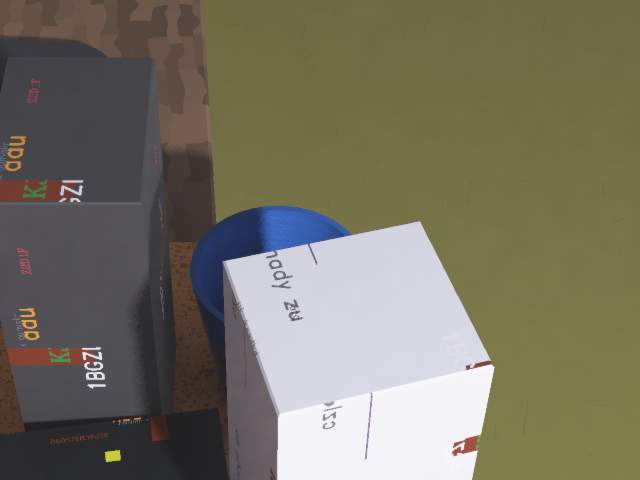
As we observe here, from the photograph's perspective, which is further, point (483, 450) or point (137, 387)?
point (483, 450)

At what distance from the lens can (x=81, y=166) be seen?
1.562ft

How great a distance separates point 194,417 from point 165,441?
0.055ft

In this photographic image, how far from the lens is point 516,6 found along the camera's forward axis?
2059 millimetres

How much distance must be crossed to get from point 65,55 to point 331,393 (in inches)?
17.85

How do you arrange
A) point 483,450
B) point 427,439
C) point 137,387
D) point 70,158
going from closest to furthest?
point 427,439
point 70,158
point 137,387
point 483,450

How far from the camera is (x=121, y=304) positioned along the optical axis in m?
0.502

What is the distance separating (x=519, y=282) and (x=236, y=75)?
545 mm

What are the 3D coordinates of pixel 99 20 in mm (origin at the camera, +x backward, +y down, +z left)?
(-835, -139, 140)

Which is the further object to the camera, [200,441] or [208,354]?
[208,354]

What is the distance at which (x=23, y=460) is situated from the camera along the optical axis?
1.749 ft

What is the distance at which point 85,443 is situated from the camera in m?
0.540

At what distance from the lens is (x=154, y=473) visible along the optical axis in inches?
20.89

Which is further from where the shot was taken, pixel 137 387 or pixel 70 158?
pixel 137 387

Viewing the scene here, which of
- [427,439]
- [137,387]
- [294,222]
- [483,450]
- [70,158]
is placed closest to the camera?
[427,439]

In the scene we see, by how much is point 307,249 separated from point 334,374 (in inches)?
2.10

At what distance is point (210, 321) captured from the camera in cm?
57.0

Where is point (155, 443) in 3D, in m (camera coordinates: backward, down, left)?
(-0.541, 0.084, 0.068)

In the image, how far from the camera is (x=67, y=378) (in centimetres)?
53.4

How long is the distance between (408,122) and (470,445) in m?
1.444

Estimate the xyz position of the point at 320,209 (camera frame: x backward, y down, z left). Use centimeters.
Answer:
(-173.1, -4.0, -0.1)

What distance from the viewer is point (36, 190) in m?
0.467

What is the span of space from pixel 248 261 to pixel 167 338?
16.6 centimetres
